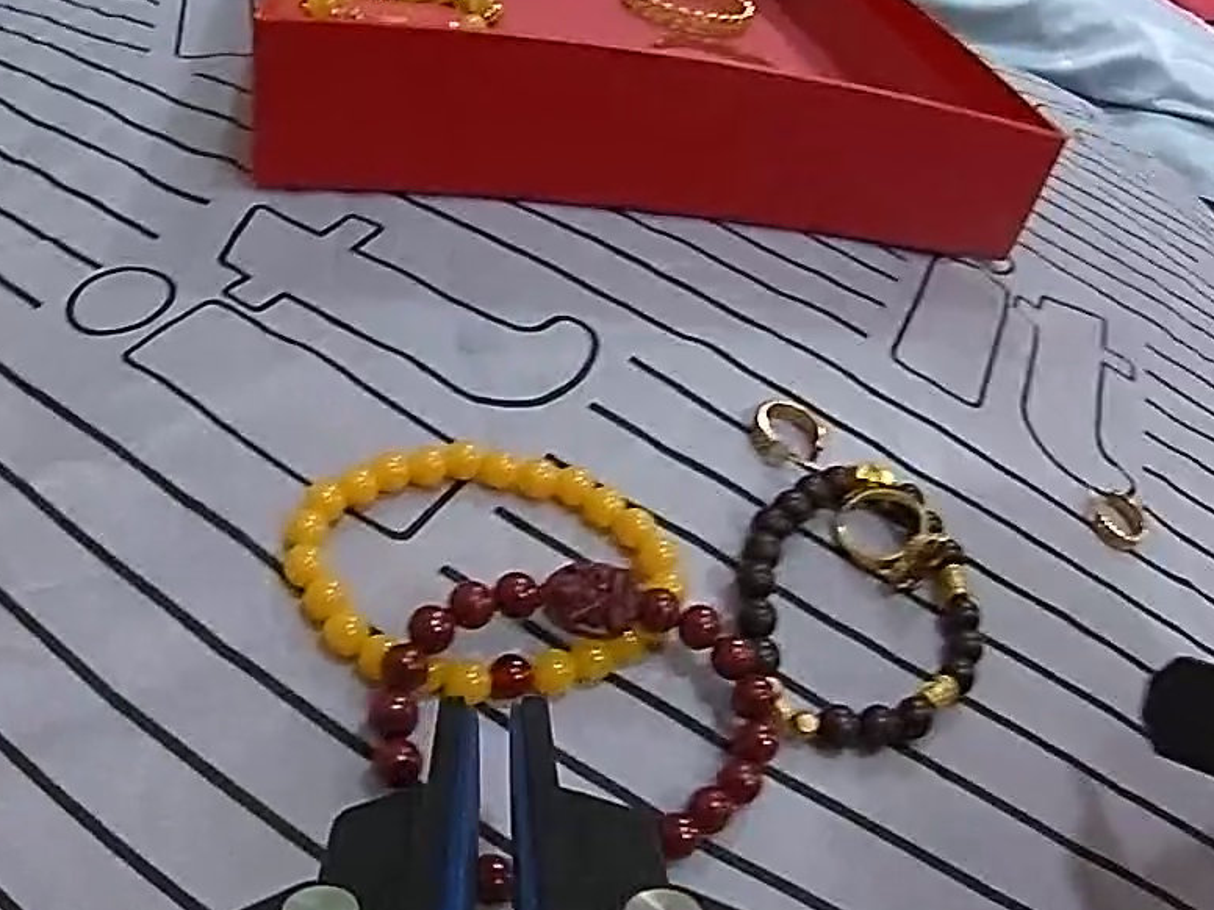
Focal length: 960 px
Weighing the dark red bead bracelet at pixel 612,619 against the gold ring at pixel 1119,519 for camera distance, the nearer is the dark red bead bracelet.
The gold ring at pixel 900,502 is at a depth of 19.7 cm.
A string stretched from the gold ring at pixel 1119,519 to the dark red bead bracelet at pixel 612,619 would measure 15.0 cm.
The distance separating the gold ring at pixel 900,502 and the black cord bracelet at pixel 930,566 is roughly 1.7 cm.
